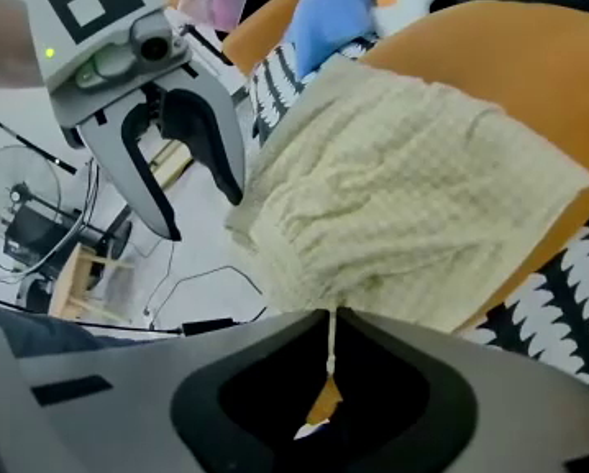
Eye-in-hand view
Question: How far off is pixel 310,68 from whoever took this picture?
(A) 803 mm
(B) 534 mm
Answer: B

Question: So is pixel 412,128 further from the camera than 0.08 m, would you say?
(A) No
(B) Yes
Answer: B

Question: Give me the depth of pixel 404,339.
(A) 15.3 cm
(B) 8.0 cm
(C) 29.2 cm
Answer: B

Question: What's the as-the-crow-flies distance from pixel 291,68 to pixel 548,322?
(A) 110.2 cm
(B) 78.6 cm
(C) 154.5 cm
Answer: B

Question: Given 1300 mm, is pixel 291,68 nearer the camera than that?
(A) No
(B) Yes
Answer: B

